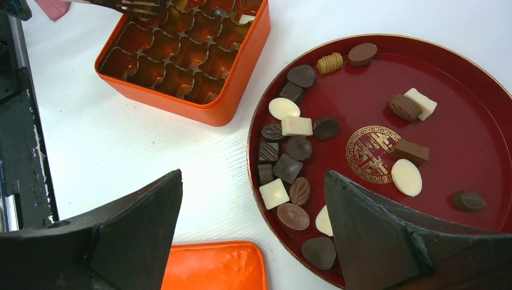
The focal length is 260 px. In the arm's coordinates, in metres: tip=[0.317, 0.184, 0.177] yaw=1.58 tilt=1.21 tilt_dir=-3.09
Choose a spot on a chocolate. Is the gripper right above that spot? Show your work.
Chocolate: at (294, 217)
Spot straight below the gripper: (267, 203)
Error right in the picture ≈ 0.028 m
Error up in the picture ≈ -0.015 m
Picture right, in the arm's axes = (cos(yaw), sin(yaw)) = (cos(1.58), sin(1.58)) = (-0.009, 1.000)
Picture up, in the arm's axes = (-sin(yaw), cos(yaw)) = (-1.000, -0.009)
Move = error right × picture right + error up × picture up = 0.028 × (-0.009, 1.000) + (-0.015) × (-1.000, -0.009) = (0.015, 0.028) m
Target = tip + move = (0.317, 0.184) + (0.015, 0.028) = (0.332, 0.212) m
Distance to move = √(0.015² + 0.028²) = 0.032 m
Lined up (within 0.02 m)? 0.032 ≥ 0.02, so no
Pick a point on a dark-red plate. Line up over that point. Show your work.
Dark-red plate: at (464, 133)
Spot straight below the gripper: (267, 203)
Error right in the picture ≈ 0.229 m
Error up in the picture ≈ 0.079 m
Picture right, in the arm's axes = (cos(yaw), sin(yaw)) = (cos(1.58), sin(1.58)) = (-0.009, 1.000)
Picture up, in the arm's axes = (-sin(yaw), cos(yaw)) = (-1.000, -0.009)
Move = error right × picture right + error up × picture up = 0.229 × (-0.009, 1.000) + 0.079 × (-1.000, -0.009) = (-0.081, 0.228) m
Target = tip + move = (0.317, 0.184) + (-0.081, 0.228) = (0.236, 0.412) m
Distance to move = √((-0.081)² + 0.228²) = 0.242 m
Lined up before moving (within 0.02 m)? 0.242 ≥ 0.02, so no
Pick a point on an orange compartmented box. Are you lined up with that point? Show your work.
Orange compartmented box: at (176, 60)
Spot straight below the gripper: (267, 203)
Error right in the picture ≈ -0.117 m
Error up in the picture ≈ 0.184 m
Picture right, in the arm's axes = (cos(yaw), sin(yaw)) = (cos(1.58), sin(1.58)) = (-0.009, 1.000)
Picture up, in the arm's axes = (-sin(yaw), cos(yaw)) = (-1.000, -0.009)
Move = error right × picture right + error up × picture up = -0.117 × (-0.009, 1.000) + 0.184 × (-1.000, -0.009) = (-0.183, -0.119) m
Target = tip + move = (0.317, 0.184) + (-0.183, -0.119) = (0.134, 0.065) m
Distance to move = √((-0.183)² + (-0.119)²) = 0.218 m
Lined up (within 0.02 m)? 0.218 ≥ 0.02, so no
